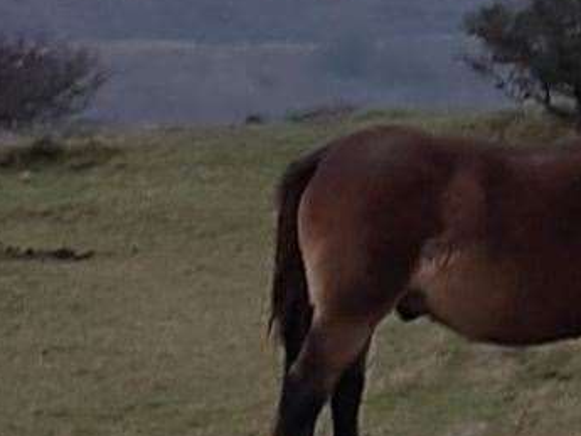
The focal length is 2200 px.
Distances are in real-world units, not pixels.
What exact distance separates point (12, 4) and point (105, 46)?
676cm

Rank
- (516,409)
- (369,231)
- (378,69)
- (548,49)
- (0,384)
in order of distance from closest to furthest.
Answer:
(369,231) < (516,409) < (0,384) < (548,49) < (378,69)

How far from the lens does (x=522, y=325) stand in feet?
25.1

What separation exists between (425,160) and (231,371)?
4779mm

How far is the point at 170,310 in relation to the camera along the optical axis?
594 inches

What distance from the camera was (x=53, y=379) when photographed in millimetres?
12262

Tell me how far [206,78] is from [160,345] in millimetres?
40293

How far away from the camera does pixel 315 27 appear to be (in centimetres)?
5969

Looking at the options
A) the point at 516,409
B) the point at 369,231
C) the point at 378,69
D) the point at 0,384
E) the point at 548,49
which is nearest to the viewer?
the point at 369,231

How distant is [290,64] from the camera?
55487mm

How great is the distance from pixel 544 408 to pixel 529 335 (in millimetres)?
2000

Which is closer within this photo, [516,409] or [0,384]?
[516,409]

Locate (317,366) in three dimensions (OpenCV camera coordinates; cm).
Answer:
(9, 51, 765)

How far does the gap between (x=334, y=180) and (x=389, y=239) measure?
304 mm

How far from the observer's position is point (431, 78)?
5369 centimetres

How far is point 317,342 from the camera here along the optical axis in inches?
301

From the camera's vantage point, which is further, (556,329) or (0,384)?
(0,384)

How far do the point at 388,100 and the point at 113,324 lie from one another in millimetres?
36118

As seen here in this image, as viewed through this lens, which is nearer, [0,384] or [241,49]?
[0,384]

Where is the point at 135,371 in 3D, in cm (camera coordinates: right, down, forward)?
(-87, 86, 1245)

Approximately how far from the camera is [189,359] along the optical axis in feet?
42.0

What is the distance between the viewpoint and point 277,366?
12.2 m

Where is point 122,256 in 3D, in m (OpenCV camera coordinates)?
(-1.41, 0.32, 18.55)
